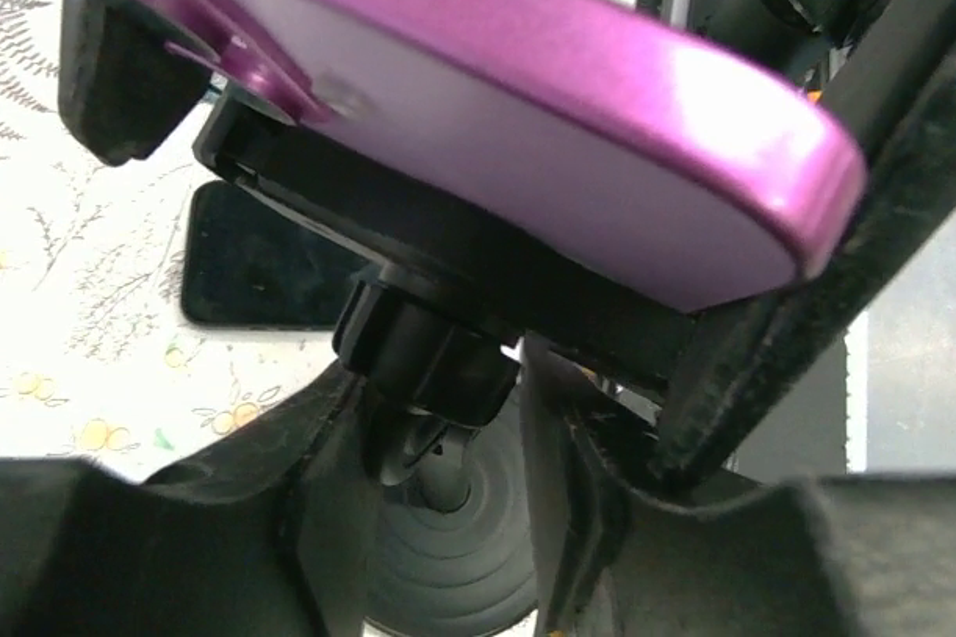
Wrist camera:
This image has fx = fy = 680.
Prompt: Is the fingertip distance to the purple phone shorter than 20 centimetres?
Response: Yes

